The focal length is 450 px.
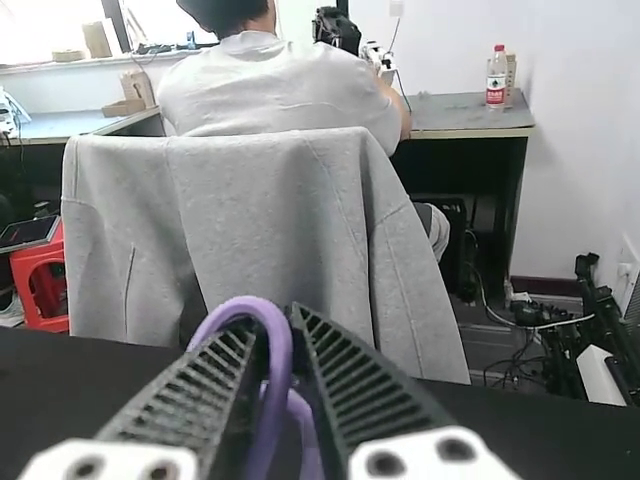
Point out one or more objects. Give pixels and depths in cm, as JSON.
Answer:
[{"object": "grey-covered chair", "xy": [261, 230], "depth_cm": 61.0}]

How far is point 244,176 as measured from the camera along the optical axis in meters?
0.585

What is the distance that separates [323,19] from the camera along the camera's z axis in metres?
1.044

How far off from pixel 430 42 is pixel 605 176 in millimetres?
732

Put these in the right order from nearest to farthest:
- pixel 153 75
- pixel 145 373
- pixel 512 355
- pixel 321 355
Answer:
pixel 321 355 < pixel 145 373 < pixel 512 355 < pixel 153 75

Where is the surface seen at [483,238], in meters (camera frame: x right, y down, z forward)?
(0.682, 0.012, 1.814)

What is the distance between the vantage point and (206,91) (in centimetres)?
81.1

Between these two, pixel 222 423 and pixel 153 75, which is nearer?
pixel 222 423

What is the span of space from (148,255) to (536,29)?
53.71 inches

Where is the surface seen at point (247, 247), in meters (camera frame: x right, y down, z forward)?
(-0.090, 0.017, 0.619)

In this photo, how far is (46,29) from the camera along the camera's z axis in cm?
191.9

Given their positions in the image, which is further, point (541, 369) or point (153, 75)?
point (153, 75)

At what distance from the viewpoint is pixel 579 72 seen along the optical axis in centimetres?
138.1

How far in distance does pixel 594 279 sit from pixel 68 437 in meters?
1.665

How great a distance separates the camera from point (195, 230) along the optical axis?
63.0cm

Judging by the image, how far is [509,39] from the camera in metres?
1.482

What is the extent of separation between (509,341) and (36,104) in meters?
2.229

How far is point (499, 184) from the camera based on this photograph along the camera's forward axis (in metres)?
1.695
